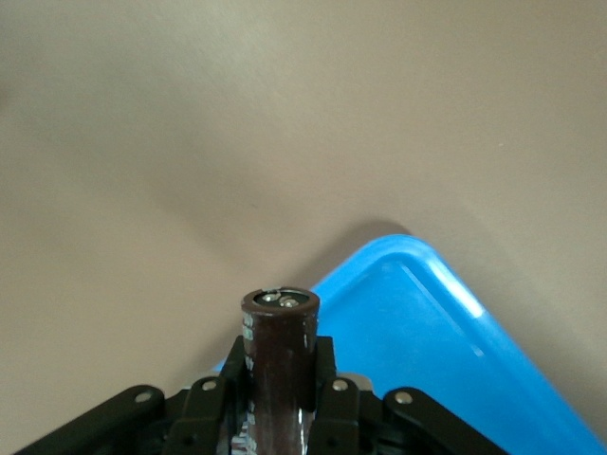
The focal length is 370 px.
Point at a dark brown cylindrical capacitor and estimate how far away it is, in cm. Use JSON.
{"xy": [279, 317], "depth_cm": 12.2}
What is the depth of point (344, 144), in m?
0.283
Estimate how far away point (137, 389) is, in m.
0.111
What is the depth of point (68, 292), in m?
0.318
